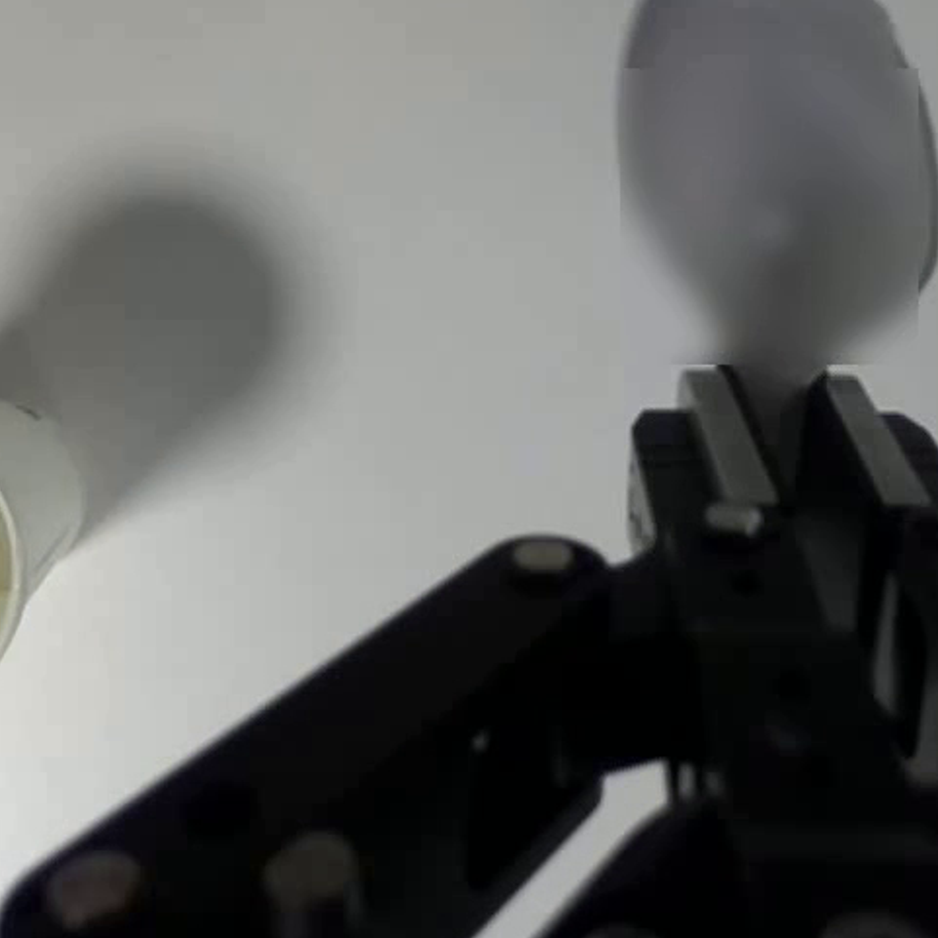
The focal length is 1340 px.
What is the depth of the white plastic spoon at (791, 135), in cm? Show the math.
Actual size ≈ 4.0 cm
Endpoints: (640, 221), (911, 67)
Apparent size = √((911 - 640)² + (221 - 67)²) = 312 px
Distance = focal length · actual size / apparent size = 1340 · 4.0 / 312 = 17.2 cm
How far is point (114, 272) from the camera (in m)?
0.37
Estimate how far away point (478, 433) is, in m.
0.38
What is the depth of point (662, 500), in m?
0.14
